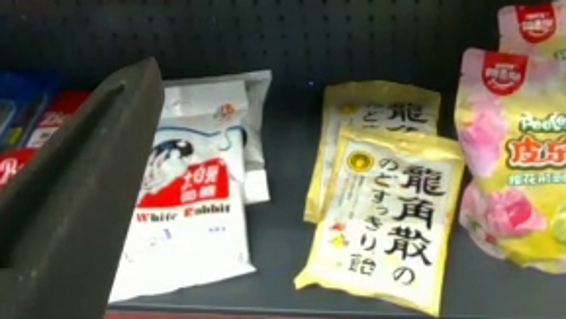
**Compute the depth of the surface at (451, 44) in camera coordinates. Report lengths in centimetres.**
71.2 cm

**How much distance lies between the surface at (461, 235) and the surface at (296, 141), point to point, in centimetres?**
21.2 cm

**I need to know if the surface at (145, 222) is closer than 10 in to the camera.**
no

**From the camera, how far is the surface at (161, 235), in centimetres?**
64.1 cm

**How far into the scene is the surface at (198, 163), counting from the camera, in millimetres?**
668 mm

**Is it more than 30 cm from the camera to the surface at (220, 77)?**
yes

